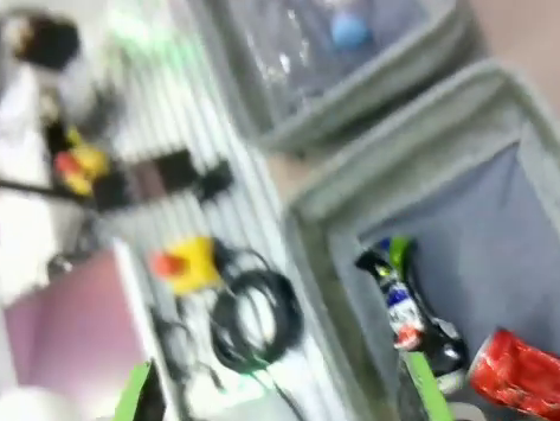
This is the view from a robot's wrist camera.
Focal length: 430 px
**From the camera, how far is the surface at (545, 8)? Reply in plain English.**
The camera is 0.306 metres from the surface at (545, 8).

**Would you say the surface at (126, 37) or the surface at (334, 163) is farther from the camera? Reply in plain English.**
The more distant is the surface at (126, 37).

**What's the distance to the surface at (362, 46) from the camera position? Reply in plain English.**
0.375 metres.

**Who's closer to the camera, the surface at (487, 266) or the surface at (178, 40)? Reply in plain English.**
I'd say the surface at (487, 266).

